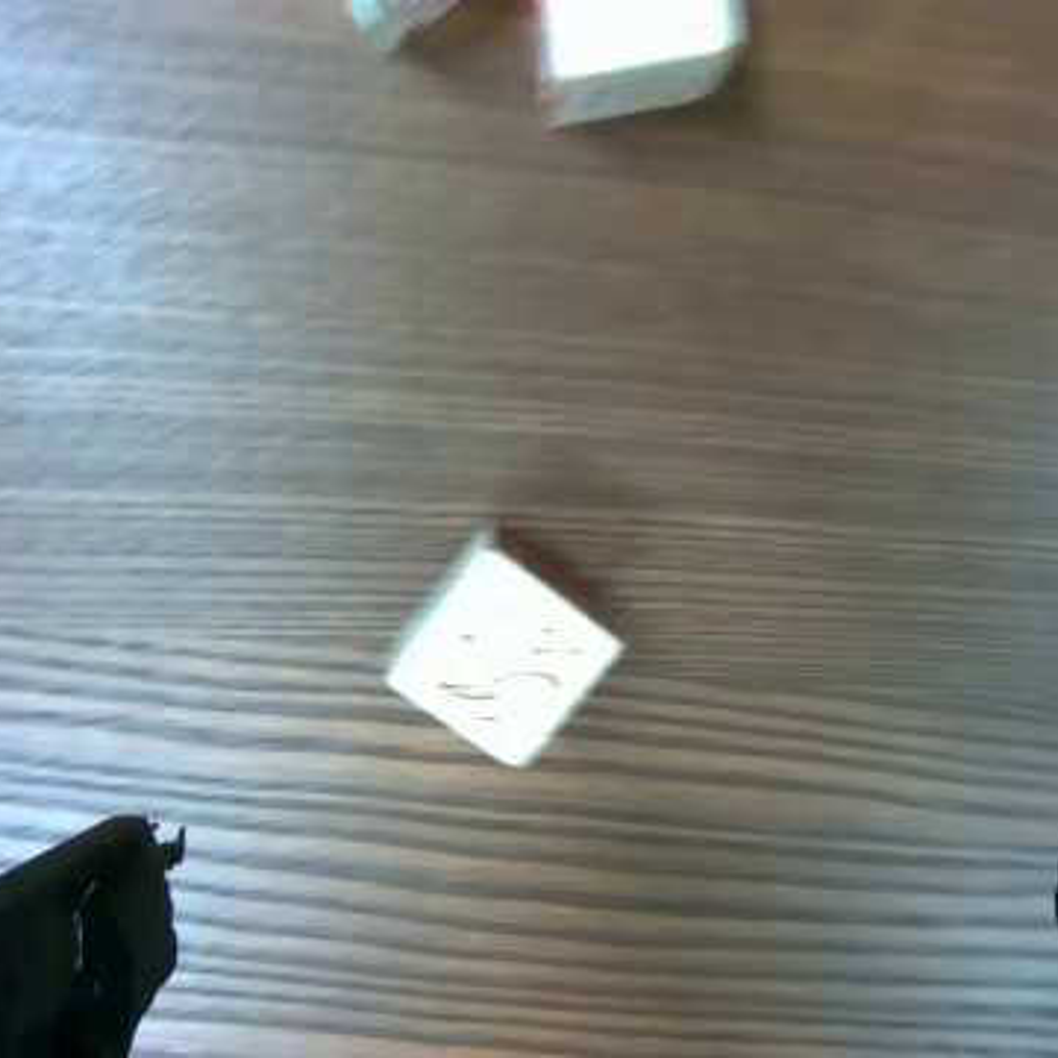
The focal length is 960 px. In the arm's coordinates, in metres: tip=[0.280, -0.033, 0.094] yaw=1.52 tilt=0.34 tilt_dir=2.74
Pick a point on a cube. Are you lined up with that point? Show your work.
Cube: pixel (506, 650)
Going straight down, the gripper lands at: (581, 659)
Gap right in the image ≈ -0.013 m
Gap up in the image ≈ 0.001 m
Image right, in the arm's axes = (cos(yaw), sin(yaw)) = (cos(1.52), sin(1.52)) = (0.051, 0.999)
Image up, in the arm's axes = (-sin(yaw), cos(yaw)) = (-0.999, 0.051)
Move = gap right · image right + gap up · image up = -0.013 · (0.051, 0.999) + 0.001 · (-0.999, 0.051) = (-0.002, -0.013) m
Goal = tip + move = (0.280, -0.033) + (-0.002, -0.013) = (0.278, -0.046) m
Length of the move = √((-0.002)² + (-0.013)²) = 0.013 m
Lined up (within 0.02 m)? 0.013 < 0.02, so yes
